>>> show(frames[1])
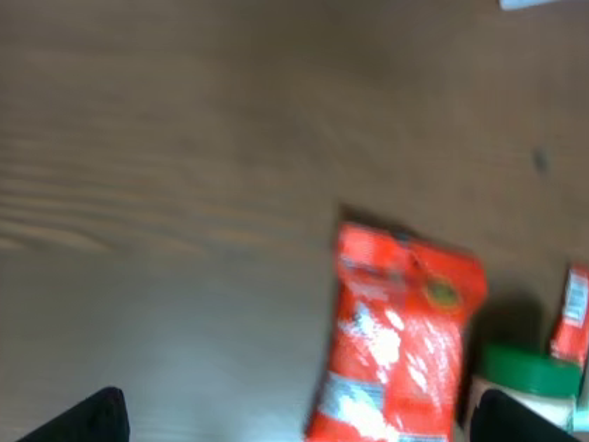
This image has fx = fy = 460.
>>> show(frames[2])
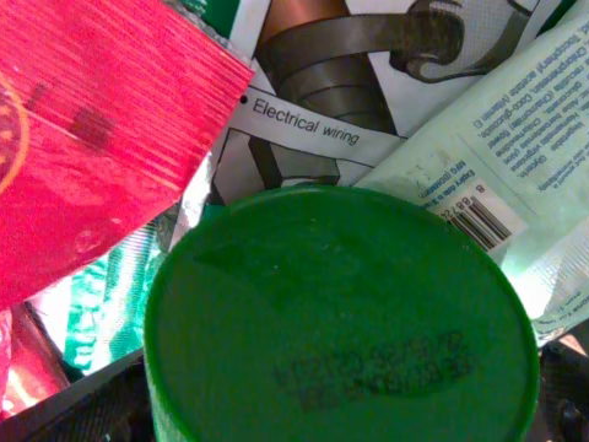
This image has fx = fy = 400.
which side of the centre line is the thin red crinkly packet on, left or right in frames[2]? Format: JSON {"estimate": "left"}
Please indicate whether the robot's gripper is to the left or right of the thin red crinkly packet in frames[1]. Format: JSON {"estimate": "left"}
